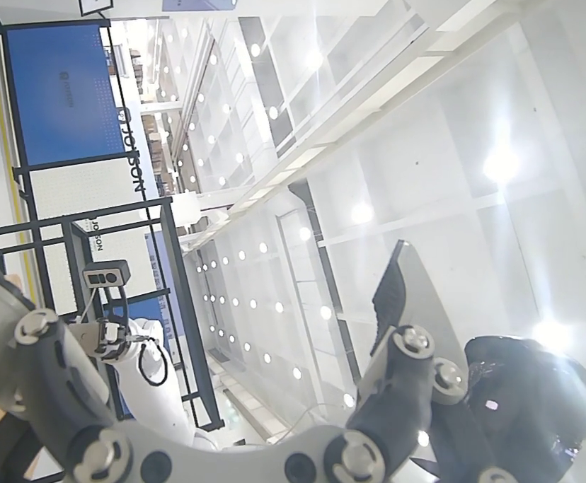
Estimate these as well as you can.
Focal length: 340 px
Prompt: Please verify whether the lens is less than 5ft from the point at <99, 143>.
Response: no

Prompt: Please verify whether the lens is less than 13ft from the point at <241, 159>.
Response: no

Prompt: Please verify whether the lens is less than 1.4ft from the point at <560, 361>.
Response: no

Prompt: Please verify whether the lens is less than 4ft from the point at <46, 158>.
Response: no

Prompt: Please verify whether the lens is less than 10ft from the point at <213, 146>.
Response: no

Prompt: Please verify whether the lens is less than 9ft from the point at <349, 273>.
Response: no

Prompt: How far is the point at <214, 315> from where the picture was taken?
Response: 22.4ft

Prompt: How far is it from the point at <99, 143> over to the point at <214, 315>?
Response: 15.1ft

